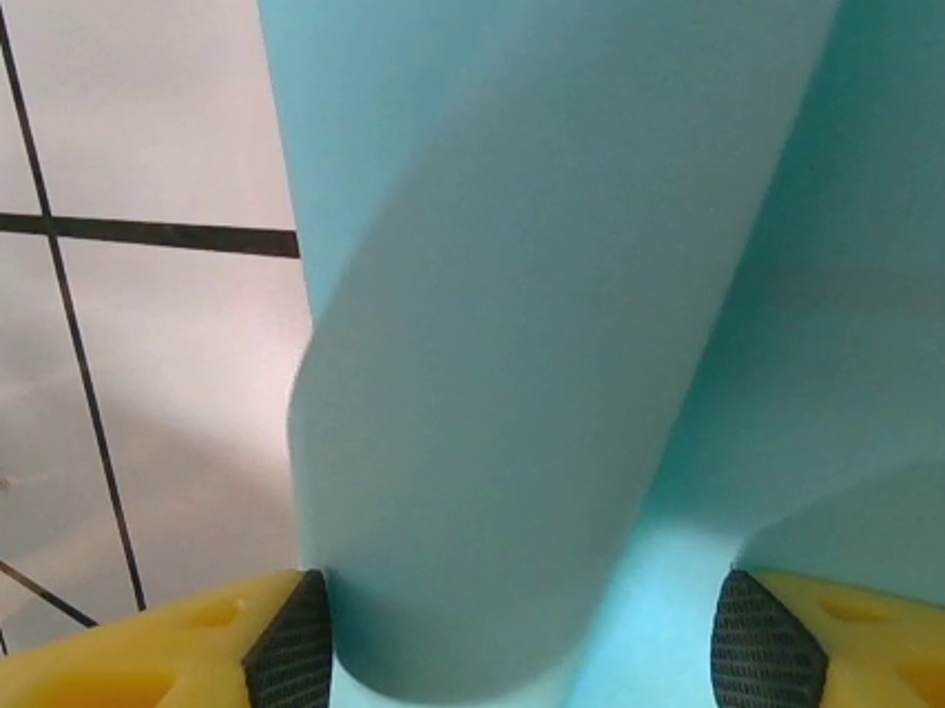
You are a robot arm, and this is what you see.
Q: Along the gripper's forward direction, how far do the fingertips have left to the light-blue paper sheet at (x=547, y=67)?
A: 1.6 cm
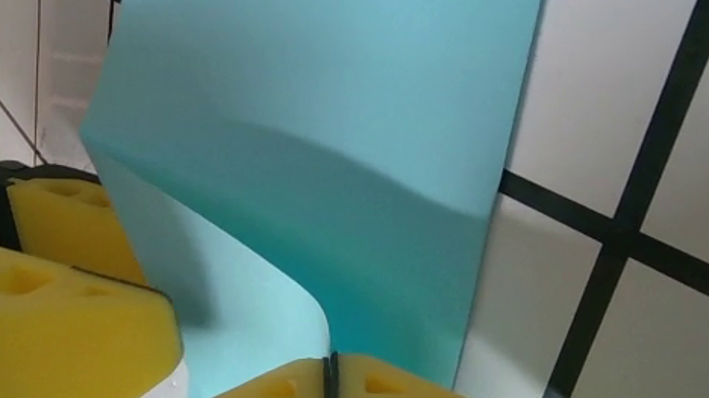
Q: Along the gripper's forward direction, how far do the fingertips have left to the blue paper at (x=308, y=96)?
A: 4.4 cm
